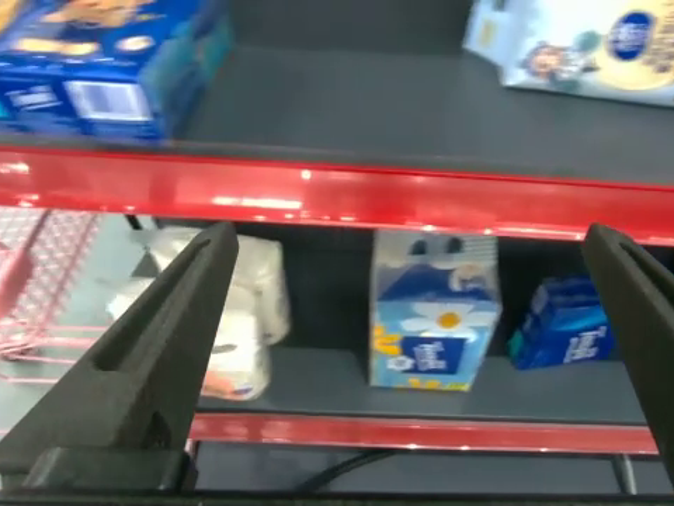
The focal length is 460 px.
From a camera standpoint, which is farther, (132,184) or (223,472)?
(223,472)

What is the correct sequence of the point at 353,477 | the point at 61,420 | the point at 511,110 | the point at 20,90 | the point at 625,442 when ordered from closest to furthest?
the point at 61,420 → the point at 20,90 → the point at 511,110 → the point at 625,442 → the point at 353,477

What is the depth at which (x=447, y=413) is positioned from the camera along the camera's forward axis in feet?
1.996

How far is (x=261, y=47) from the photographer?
0.402 metres

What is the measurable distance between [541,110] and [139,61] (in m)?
0.272

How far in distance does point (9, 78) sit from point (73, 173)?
2.41 inches

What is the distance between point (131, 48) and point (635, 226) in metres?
0.332

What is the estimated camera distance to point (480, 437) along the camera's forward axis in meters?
0.607

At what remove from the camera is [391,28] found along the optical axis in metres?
0.426

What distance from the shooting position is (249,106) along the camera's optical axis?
33.6 centimetres

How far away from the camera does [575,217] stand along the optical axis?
289mm

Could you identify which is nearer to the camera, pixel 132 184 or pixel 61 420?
pixel 61 420

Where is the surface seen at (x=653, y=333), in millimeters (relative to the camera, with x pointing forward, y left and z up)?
(90, -65, -17)

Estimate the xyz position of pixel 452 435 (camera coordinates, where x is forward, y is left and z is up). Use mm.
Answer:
(607, -156, -243)

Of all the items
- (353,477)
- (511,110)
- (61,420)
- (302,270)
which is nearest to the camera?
(61,420)

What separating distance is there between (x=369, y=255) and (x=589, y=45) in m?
0.506

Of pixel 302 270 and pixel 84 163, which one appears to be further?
pixel 302 270

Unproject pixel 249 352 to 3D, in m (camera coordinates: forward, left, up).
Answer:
(0.560, 0.102, -0.118)

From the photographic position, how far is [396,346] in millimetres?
548

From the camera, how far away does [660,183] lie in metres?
0.284

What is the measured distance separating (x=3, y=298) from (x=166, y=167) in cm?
33.5

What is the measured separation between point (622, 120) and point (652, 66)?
1.56 inches

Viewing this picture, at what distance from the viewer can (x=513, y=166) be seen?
0.954 feet
